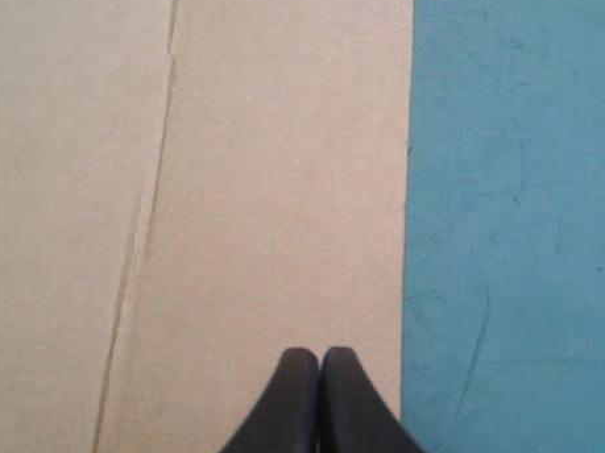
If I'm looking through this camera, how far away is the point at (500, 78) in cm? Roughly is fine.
That's 26 cm.

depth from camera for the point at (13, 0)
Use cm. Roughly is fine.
The camera is 28 cm from the point at (13, 0).

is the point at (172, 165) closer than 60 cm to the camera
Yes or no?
yes

